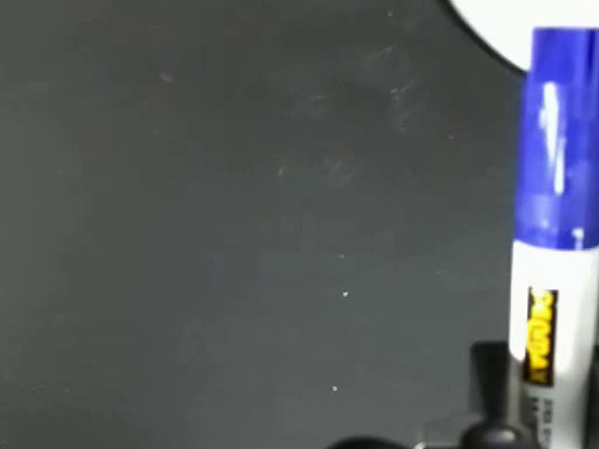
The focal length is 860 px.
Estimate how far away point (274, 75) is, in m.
0.293
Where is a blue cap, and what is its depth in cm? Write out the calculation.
Location: (573, 124)
Edges: (566, 249), (579, 29)
Apparent span = sqrt((579 - 566)^2 + (249 - 29)^2) = 220 px
Actual span: about 3.6 cm
Depth = focal length * actual span / apparent span = 860 * 3.6 / 220 = 14.1 cm
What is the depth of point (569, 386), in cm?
15.6
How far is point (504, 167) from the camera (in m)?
0.312
